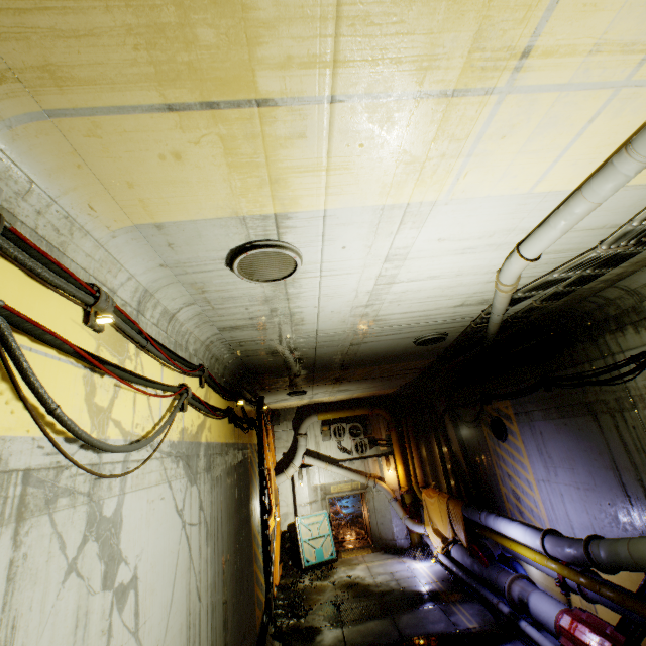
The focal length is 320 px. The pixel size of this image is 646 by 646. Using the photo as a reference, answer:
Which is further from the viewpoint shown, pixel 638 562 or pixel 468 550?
pixel 468 550

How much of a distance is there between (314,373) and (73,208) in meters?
8.27

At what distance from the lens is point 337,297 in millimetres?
4988

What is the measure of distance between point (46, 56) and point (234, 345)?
521 centimetres

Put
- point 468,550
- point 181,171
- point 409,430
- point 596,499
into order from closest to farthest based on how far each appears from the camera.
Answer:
point 181,171
point 596,499
point 468,550
point 409,430

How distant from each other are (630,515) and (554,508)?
234 centimetres

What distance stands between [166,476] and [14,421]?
2.33 metres

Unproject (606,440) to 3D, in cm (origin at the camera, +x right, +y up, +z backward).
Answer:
(614, -255, -700)

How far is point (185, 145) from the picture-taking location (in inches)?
89.2

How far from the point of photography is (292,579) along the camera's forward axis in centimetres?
1312

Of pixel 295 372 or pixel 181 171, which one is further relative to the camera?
pixel 295 372

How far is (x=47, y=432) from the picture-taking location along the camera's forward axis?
6.85 ft

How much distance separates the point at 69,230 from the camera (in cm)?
257

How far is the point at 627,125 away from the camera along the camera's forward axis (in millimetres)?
2611

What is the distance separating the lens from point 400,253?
4020mm

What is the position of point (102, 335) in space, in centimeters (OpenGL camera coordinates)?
(-201, -12, -295)

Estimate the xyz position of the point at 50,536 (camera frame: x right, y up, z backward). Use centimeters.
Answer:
(-180, -142, -214)

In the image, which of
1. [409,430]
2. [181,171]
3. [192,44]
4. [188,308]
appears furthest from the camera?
[409,430]

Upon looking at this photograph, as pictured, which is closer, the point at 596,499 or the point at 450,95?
the point at 450,95

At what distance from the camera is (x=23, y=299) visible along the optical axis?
2131mm

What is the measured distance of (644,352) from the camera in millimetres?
5930

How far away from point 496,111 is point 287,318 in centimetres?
398

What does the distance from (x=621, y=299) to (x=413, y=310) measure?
416 centimetres
